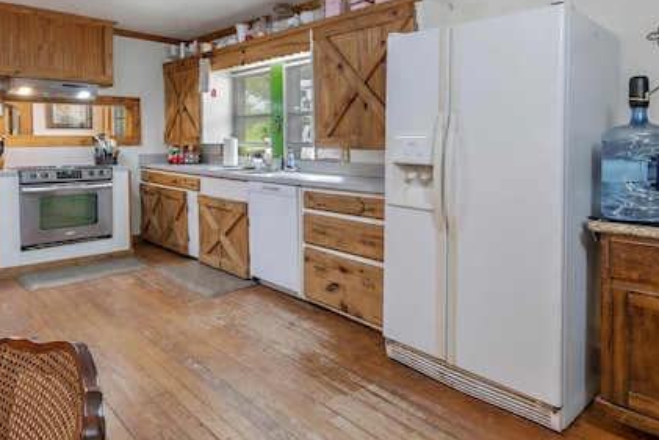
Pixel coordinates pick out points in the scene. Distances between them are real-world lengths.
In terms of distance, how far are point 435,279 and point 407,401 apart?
2.02 ft

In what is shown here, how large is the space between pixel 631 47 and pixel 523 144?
996mm

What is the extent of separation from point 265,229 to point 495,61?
7.67ft

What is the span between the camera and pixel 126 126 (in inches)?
229

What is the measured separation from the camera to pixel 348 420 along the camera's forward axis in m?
2.29

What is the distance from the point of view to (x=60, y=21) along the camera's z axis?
4788mm

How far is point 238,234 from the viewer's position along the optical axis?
4359 millimetres

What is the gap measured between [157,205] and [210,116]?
1.20 meters

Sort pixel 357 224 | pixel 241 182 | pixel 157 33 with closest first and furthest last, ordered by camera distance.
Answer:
pixel 357 224 → pixel 241 182 → pixel 157 33

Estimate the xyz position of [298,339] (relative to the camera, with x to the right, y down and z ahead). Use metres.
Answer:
(-0.20, 0.75, 3.17)

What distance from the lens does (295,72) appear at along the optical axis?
4.76 meters

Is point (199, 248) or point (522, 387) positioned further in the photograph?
point (199, 248)

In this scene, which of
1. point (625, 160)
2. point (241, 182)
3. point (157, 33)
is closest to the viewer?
point (625, 160)

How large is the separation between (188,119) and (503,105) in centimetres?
413

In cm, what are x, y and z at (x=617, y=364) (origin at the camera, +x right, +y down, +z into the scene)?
(124, 62, 221)

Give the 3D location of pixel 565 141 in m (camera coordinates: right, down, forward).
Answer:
(0.99, -0.33, 2.11)

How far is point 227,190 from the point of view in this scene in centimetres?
446

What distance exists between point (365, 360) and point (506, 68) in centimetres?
173

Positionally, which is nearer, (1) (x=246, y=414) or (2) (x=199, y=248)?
(1) (x=246, y=414)

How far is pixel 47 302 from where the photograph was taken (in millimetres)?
3808

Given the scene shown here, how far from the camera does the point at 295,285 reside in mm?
3844

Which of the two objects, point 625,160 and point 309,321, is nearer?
point 625,160

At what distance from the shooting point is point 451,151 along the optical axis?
245cm
